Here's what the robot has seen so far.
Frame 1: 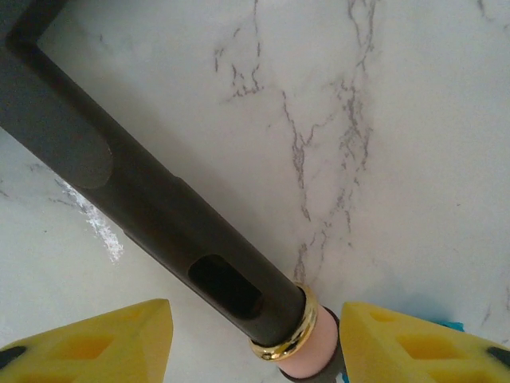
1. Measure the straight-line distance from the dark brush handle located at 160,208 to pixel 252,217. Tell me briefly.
Approximately 3.9 cm.
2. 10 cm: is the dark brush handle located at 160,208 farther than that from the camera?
No.
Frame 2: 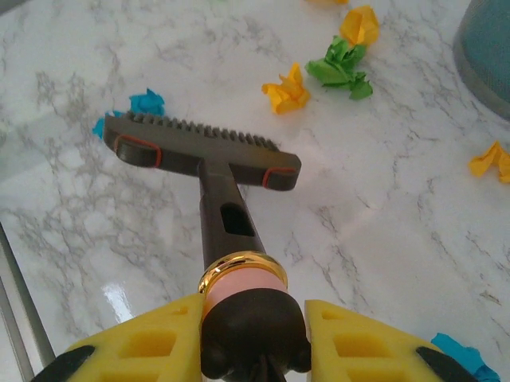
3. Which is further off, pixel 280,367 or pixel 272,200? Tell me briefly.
Pixel 272,200 sits farther back.
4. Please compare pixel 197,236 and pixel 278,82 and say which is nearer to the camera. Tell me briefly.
Pixel 197,236 is closer to the camera.
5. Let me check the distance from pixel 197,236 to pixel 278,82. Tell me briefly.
Best guess: 19.6 cm.
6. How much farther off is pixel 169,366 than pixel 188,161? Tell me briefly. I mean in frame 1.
Depth difference is 2.9 cm.
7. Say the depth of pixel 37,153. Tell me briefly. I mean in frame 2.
Its depth is about 35.8 cm.
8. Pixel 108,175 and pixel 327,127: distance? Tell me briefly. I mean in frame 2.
About 23.7 cm.
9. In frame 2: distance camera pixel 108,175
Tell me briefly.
I'd estimate 33.4 cm.
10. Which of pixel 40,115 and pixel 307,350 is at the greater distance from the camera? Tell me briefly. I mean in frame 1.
Probably pixel 307,350.
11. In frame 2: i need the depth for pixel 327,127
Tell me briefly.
The depth is 32.5 cm.
